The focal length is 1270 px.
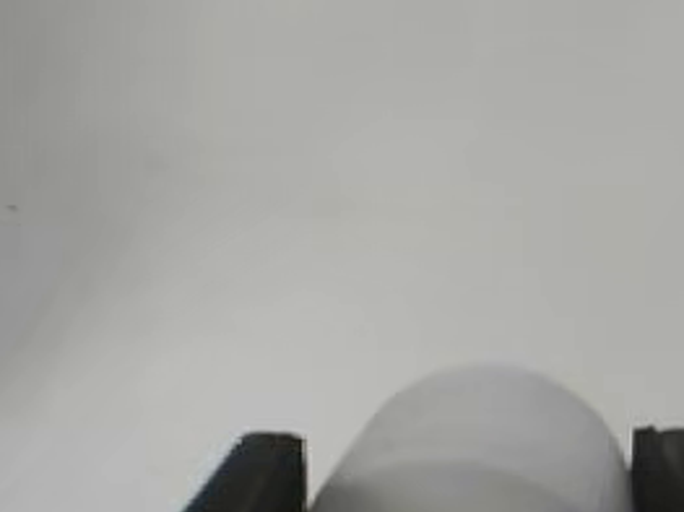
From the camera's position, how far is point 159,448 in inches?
13.78

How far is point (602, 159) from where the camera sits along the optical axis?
0.341m

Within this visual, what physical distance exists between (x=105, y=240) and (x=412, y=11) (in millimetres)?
102

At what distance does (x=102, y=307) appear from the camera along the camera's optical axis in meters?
0.350

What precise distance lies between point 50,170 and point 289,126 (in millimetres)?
64

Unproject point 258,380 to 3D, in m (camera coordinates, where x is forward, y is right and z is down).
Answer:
(0.348, -0.022, 0.034)

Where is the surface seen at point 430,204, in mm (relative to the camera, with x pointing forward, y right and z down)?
(343, 24, -14)

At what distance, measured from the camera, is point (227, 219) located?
1.141 ft

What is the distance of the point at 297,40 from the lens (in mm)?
345

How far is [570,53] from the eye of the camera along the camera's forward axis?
1.117 feet

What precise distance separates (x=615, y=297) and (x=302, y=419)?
0.298 ft

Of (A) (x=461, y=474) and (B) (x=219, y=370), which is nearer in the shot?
(A) (x=461, y=474)

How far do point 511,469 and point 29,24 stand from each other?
0.273 metres

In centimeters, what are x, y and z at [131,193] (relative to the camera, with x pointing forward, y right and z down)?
(34.9, -5.6, -1.7)

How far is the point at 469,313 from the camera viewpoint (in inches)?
13.52

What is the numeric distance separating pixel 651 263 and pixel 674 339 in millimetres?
22

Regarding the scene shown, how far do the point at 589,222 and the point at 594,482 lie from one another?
239 mm

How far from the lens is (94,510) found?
35.0cm

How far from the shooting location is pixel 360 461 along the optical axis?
0.369 feet

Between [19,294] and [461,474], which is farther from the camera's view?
[19,294]
